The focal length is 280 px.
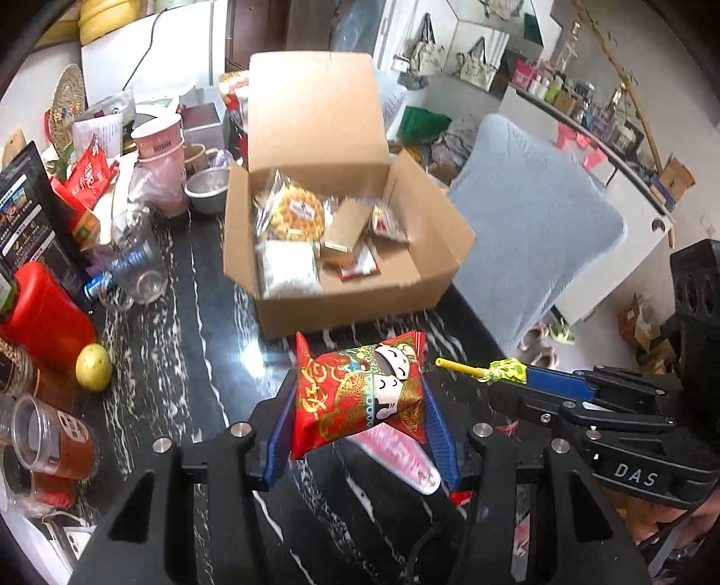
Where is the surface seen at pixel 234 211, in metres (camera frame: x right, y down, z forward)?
(-0.136, -0.102, 0.269)

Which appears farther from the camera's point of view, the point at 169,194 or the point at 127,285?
the point at 169,194

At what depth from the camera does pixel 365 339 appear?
1.091ft

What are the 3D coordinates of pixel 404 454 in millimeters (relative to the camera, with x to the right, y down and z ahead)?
(47, 156, 255)

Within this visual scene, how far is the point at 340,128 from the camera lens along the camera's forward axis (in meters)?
0.38

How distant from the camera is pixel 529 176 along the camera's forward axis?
20.02 inches

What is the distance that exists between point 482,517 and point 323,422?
60mm

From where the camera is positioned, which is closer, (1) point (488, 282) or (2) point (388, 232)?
(2) point (388, 232)

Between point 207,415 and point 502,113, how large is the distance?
1842 mm

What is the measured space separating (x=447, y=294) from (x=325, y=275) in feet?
0.59

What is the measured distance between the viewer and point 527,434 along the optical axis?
0.29m

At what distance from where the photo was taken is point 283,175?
34.6 cm

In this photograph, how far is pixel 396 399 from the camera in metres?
0.10

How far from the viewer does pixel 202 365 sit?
0.28 metres

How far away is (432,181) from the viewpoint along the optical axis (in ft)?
1.11

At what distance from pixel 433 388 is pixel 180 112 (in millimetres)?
561

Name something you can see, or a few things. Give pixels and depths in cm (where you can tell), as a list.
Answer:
- red container (43, 315)
- glass cup (135, 265)
- lemon (93, 367)
- open cardboard box (360, 297): 28.0 cm
- pink cup (160, 144): 27.6 cm

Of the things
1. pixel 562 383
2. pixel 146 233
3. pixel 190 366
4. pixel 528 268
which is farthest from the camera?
pixel 528 268
